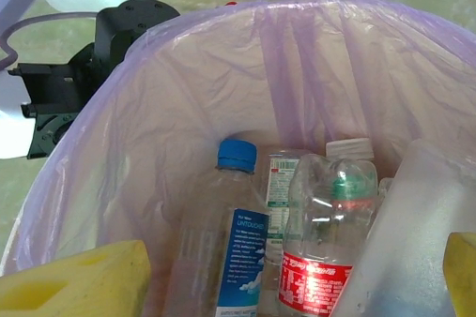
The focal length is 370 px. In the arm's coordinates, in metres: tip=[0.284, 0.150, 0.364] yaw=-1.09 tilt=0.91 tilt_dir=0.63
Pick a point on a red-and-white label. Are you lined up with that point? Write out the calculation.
Red-and-white label: pixel (312, 284)
Spot straight below the gripper: (340, 276)
Offset right in the picture ~ -0.018 m
Offset up in the picture ~ -0.003 m
Picture right, in the arm's axes = (cos(yaw), sin(yaw)) = (cos(-1.09), sin(-1.09)) = (0.462, -0.887)
Picture up, in the arm's axes = (-sin(yaw), cos(yaw)) = (0.887, 0.462)
Move = offset right * picture right + offset up * picture up = -0.018 * (0.462, -0.887) + (-0.003) * (0.887, 0.462) = (-0.011, 0.015) m
New position = tip + move = (0.284, 0.150) + (-0.011, 0.015) = (0.273, 0.165) m
Length of the move = sqrt((-0.011)**2 + 0.015**2) = 0.019 m
Lined up (within 0.02 m)? 0.019 < 0.02, so yes
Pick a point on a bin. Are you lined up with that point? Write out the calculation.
Bin: pixel (293, 73)
Spot straight below the gripper: (340, 276)
Offset right in the picture ~ -0.018 m
Offset up in the picture ~ 0.123 m
Picture right, in the arm's axes = (cos(yaw), sin(yaw)) = (cos(-1.09), sin(-1.09)) = (0.462, -0.887)
Picture up, in the arm's axes = (-sin(yaw), cos(yaw)) = (0.887, 0.462)
Move = offset right * picture right + offset up * picture up = -0.018 * (0.462, -0.887) + 0.123 * (0.887, 0.462) = (0.101, 0.073) m
New position = tip + move = (0.284, 0.150) + (0.101, 0.073) = (0.385, 0.223) m
Length of the move = sqrt(0.101**2 + 0.073**2) = 0.125 m
Lined up (within 0.02 m)? 0.125 >= 0.02, so no
